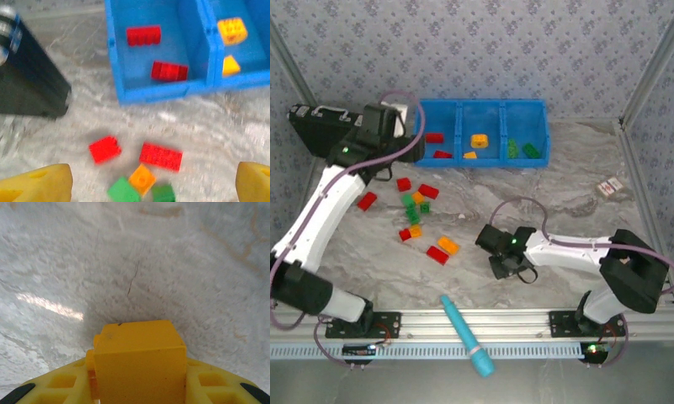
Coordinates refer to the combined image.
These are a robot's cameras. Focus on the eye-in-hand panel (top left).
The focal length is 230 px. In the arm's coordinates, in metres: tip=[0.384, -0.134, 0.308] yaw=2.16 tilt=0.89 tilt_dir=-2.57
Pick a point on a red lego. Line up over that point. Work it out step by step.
Red lego: pixel (161, 156)
Going straight down, the gripper lands at: (149, 193)
Offset right in the picture ≈ 0.019 m
Offset up in the picture ≈ 0.052 m
Picture right, in the arm's axes = (cos(yaw), sin(yaw)) = (cos(2.16), sin(2.16)) = (-0.556, 0.831)
Picture up, in the arm's axes = (-sin(yaw), cos(yaw)) = (-0.831, -0.556)
Move = offset right · picture right + offset up · picture up = 0.019 · (-0.556, 0.831) + 0.052 · (-0.831, -0.556) = (-0.054, -0.013) m
Target = tip + move = (0.384, -0.134) + (-0.054, -0.013) = (0.330, -0.147) m
Distance to move = √((-0.054)² + (-0.013)²) = 0.056 m
Lined up before the move (within 0.02 m)? 0.056 ≥ 0.02, so no
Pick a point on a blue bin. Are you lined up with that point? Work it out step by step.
Blue bin: pixel (153, 91)
Going straight down, the gripper lands at: (149, 193)
Offset right in the picture ≈ 0.007 m
Offset up in the picture ≈ 0.145 m
Picture right, in the arm's axes = (cos(yaw), sin(yaw)) = (cos(2.16), sin(2.16)) = (-0.556, 0.831)
Picture up, in the arm's axes = (-sin(yaw), cos(yaw)) = (-0.831, -0.556)
Move = offset right · picture right + offset up · picture up = 0.007 · (-0.556, 0.831) + 0.145 · (-0.831, -0.556) = (-0.124, -0.075) m
Target = tip + move = (0.384, -0.134) + (-0.124, -0.075) = (0.260, -0.209) m
Distance to move = √((-0.124)² + (-0.075)²) = 0.145 m
Lined up (within 0.02 m)? 0.145 ≥ 0.02, so no
